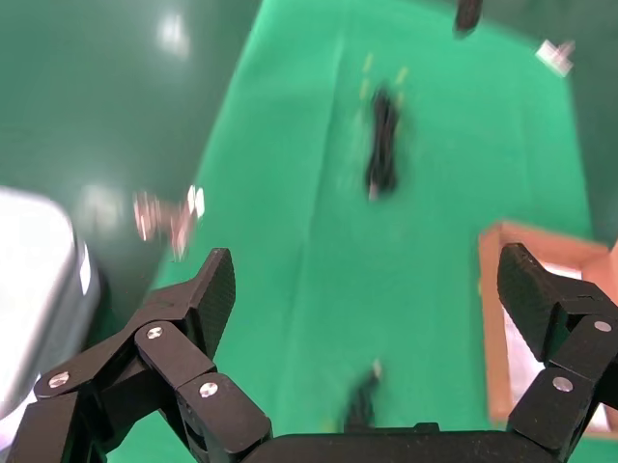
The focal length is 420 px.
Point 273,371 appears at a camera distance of 17 in.
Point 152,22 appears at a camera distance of 22 in.
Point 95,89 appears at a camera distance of 20 in.
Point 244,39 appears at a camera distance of 23 in.
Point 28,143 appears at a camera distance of 19 in.
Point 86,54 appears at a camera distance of 21 in.
